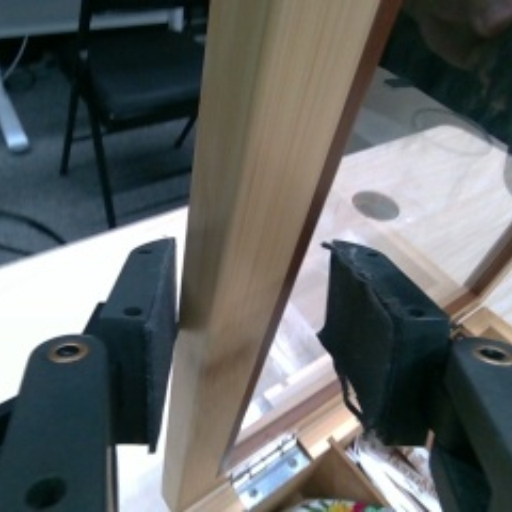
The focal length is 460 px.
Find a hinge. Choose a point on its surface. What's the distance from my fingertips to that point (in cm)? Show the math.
Where the fingertips would meet: at (254, 286), depth: about 11.4 cm
Hinge: at (280, 461), depth: about 21.0 cm
Forward = object depth - fingertip depth = 21.0 - 11.4 = 9.6 cm
Right of the fingertips: about 2.0 cm
Down from the fingertips: about 8.6 cm
Straight-line distance = sqrt(forward^2 + right^2 + down^2) = sqrt(9.6^2 + 2.0^2 + 8.6^2) = 13.0 cm
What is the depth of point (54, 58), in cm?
205.4
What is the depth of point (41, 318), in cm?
34.4
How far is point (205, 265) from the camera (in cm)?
8.8
